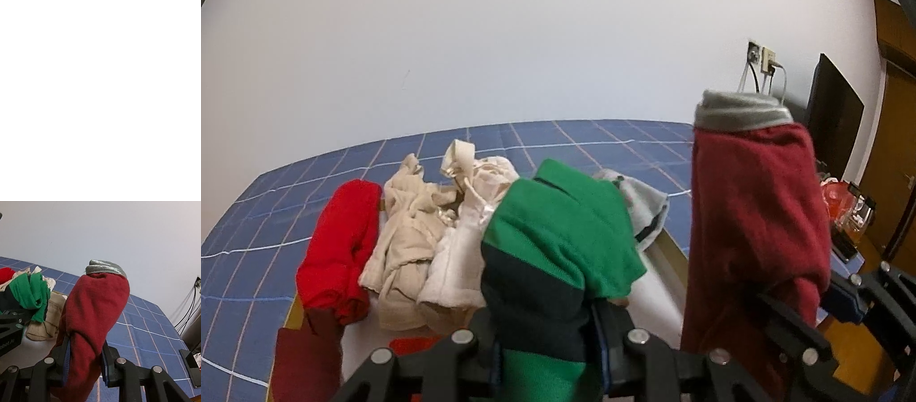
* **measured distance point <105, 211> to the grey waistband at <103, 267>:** 498 mm
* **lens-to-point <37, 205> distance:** 402 mm
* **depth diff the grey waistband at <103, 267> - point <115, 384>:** 50 mm
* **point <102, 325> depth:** 93 mm
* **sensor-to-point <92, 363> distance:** 85 mm
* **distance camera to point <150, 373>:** 64 mm
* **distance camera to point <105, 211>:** 441 mm
